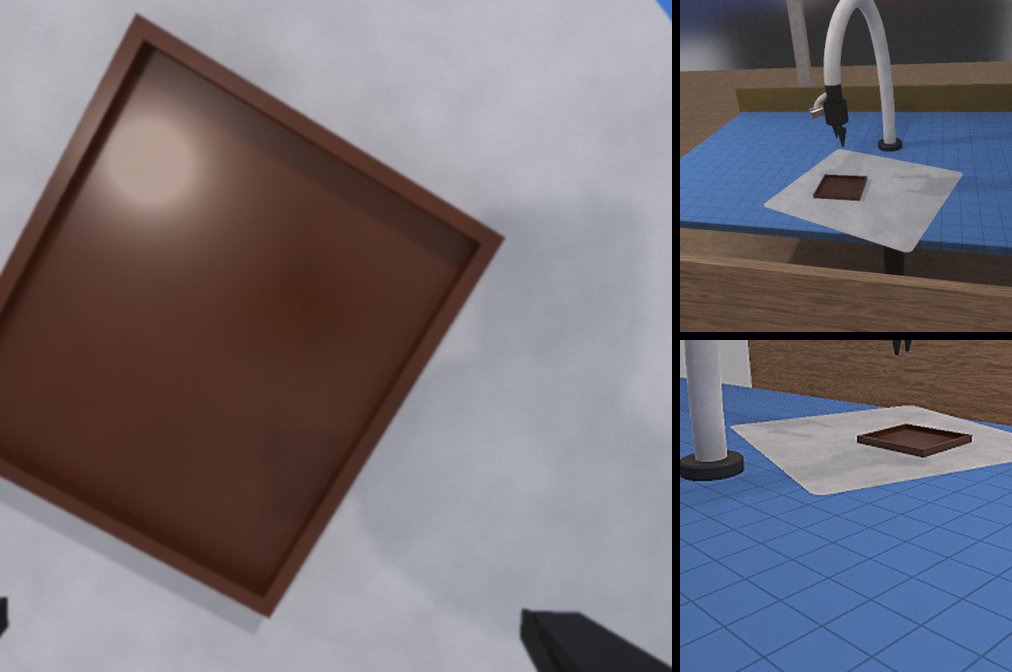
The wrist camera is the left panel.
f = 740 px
depth reading for the point at x=108, y=503: 24 centimetres.
spatial distance the point at x=642, y=554 to the tray at x=207, y=321: 17 centimetres.
sensor-to-tray at x=207, y=321 distance: 23 centimetres.
depth at the point at x=556, y=386: 25 centimetres.
viewer distance to the point at x=632, y=8: 23 centimetres.
depth reading for the point at x=350, y=439: 24 centimetres.
